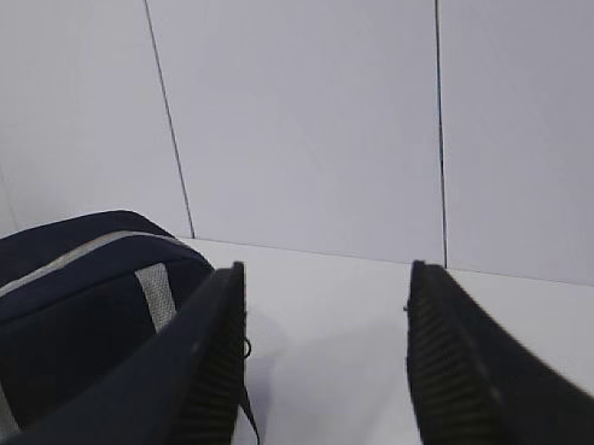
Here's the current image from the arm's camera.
[request] Depth difference? the spot at pixel [83, 59] vs. the spot at pixel [343, 64]. Don't use digits.
[reply] eight inches
[request] Less than 16 inches from the camera: is that where the spot at pixel [263, 329] is? (yes/no)
[reply] no
[request] The spot at pixel [4, 250] and the spot at pixel [491, 88]: which one is nearer to the camera?
[reply] the spot at pixel [4, 250]
[request] camera-to-spot at pixel [517, 169] minus camera-to-spot at pixel [215, 298]? Don't use digits.
[reply] twenty-two inches
[request] The spot at pixel [343, 64] from the spot at pixel [83, 59], distance? Don't use digits.
[reply] seventeen inches
